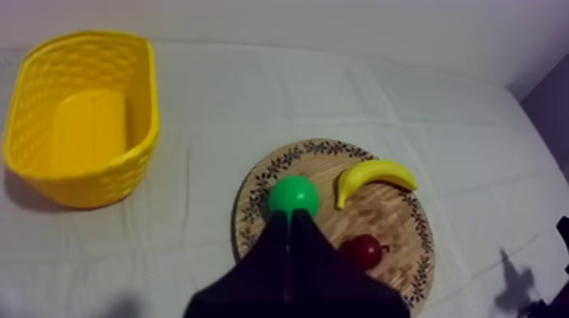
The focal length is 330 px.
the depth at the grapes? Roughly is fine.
not in this picture
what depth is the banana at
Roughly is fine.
approx. 51 cm
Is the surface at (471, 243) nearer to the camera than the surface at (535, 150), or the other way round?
the surface at (471, 243)
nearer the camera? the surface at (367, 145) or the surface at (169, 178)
the surface at (169, 178)
